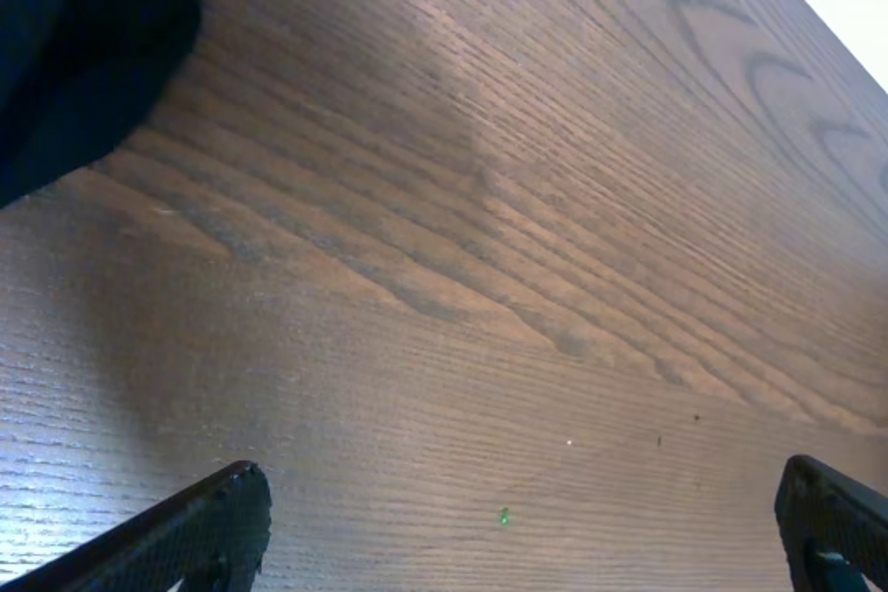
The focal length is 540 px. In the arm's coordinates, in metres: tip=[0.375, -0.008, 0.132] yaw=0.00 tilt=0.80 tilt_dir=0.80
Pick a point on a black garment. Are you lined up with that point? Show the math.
Black garment: pixel (83, 56)
Where the gripper would land, going straight down: (299, 402)
Gap right in the image ≈ -0.073 m
Gap up in the image ≈ 0.108 m
Image right, in the arm's axes = (cos(yaw), sin(yaw)) = (cos(0.00), sin(0.00)) = (1.000, 0.000)
Image up, in the arm's axes = (-sin(yaw), cos(yaw)) = (0.000, 1.000)
Move = gap right * image right + gap up * image up = -0.073 * (1.000, 0.000) + 0.108 * (0.000, 1.000) = (-0.073, 0.108) m
Target = tip + move = (0.375, -0.008) + (-0.073, 0.108) = (0.302, 0.100) m
Length of the move = sqrt((-0.073)^2 + 0.108^2) = 0.130 m
Lined up (within 0.02 m)? 0.130 >= 0.02, so no
